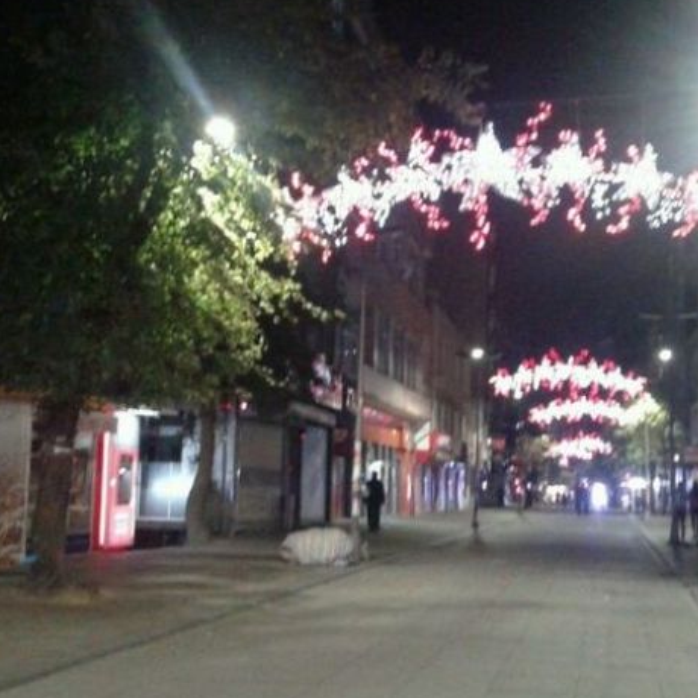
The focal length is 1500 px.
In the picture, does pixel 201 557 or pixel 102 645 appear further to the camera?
pixel 201 557

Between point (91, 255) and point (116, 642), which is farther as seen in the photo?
point (91, 255)

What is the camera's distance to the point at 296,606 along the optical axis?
21.7 meters

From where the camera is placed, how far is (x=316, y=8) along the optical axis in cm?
1881

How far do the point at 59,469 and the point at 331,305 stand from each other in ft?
55.6

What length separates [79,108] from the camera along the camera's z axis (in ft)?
61.4

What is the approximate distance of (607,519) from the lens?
237ft

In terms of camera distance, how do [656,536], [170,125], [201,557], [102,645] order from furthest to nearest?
[656,536]
[201,557]
[170,125]
[102,645]

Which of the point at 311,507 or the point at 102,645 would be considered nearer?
the point at 102,645

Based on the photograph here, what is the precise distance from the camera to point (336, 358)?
47.3 m

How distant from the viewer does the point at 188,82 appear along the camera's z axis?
18380 millimetres

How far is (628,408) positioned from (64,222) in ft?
174

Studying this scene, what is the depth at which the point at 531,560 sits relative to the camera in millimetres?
34481

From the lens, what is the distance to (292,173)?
67.3 feet

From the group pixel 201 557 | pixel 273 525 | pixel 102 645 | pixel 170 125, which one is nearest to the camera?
pixel 102 645

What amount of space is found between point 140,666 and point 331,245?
1004cm

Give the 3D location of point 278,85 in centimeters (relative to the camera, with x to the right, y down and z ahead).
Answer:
(-89, -330, 1889)

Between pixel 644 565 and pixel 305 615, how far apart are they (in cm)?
1525

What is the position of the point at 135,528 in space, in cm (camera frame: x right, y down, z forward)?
(-517, 436, 3648)

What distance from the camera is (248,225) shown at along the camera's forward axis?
20372mm

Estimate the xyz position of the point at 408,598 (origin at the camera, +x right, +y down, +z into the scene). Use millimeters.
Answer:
(928, 3866, 23206)

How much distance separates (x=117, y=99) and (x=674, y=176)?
23.0 feet

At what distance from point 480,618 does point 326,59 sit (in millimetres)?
7584
